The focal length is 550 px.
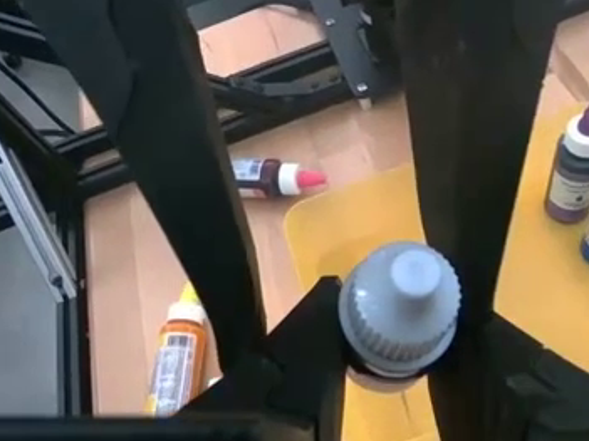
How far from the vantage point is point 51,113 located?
1.951 feet

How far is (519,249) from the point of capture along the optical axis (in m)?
0.411

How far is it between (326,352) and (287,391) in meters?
0.011

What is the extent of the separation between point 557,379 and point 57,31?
73mm

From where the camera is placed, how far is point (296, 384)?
0.064 m

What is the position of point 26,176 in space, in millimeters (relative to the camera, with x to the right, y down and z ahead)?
(-237, -39, 502)

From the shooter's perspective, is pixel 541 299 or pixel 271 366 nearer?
pixel 271 366

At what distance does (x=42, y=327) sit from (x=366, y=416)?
32.8 cm

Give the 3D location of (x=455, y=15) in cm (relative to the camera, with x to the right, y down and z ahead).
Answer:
(2.1, -2.7, 6.9)

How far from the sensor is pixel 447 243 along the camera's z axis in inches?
3.19

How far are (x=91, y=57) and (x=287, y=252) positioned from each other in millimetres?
398

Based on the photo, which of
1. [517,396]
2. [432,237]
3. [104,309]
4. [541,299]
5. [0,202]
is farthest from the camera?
[0,202]

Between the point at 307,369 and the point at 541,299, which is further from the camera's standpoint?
the point at 541,299

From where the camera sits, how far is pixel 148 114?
0.229 feet

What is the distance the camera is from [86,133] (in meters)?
0.585

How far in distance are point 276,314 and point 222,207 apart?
372 millimetres

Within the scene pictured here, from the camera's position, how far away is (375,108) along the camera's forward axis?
52.5cm

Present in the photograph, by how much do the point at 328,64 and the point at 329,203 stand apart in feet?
0.579

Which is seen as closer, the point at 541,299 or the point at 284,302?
the point at 541,299

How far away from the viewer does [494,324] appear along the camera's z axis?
80 mm

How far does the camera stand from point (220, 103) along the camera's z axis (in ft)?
1.666

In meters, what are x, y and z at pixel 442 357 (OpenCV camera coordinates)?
(0.025, 0.023, 0.090)

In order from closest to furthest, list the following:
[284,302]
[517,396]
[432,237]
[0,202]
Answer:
[517,396] < [432,237] < [284,302] < [0,202]
